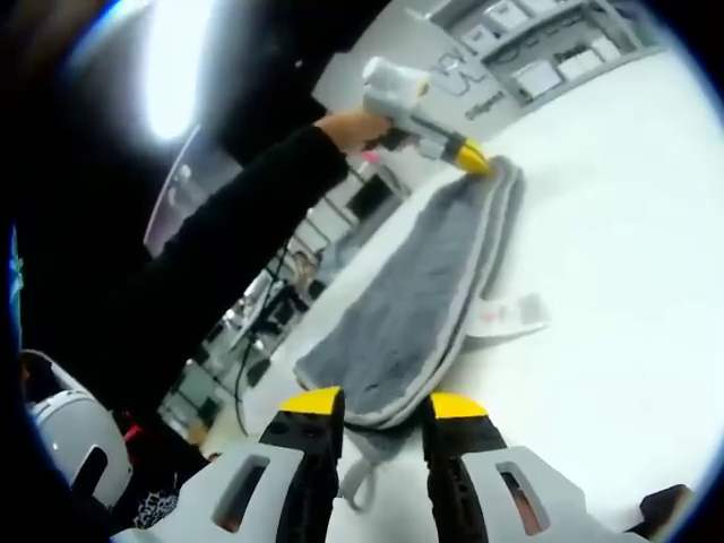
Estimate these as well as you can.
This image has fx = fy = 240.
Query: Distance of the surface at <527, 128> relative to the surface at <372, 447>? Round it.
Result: ~0.73 m
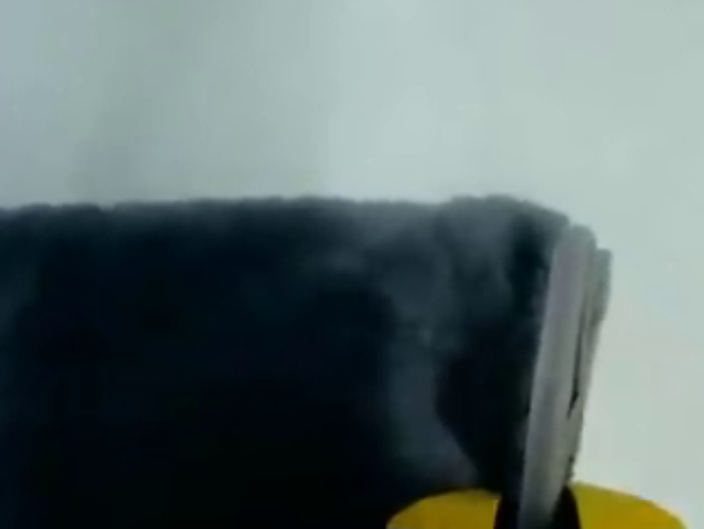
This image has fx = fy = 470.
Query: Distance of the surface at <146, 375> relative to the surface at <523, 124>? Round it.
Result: ~0.15 m
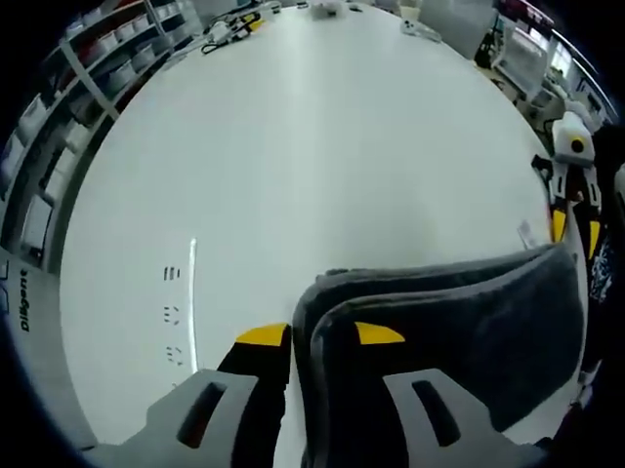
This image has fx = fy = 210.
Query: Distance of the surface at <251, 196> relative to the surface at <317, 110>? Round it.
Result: ~0.14 m
